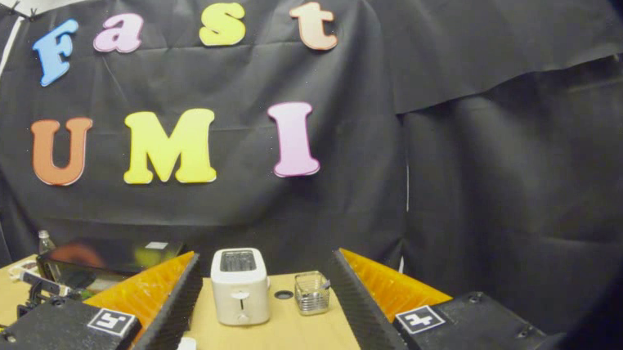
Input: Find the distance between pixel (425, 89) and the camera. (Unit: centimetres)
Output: about 86.0 centimetres
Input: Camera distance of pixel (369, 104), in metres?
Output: about 1.053 metres
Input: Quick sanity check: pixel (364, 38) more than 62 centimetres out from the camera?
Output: yes
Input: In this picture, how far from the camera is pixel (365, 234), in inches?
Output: about 41.8 inches
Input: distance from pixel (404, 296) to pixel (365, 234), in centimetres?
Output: about 99.8 centimetres
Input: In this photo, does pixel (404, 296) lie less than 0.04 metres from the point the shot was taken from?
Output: no
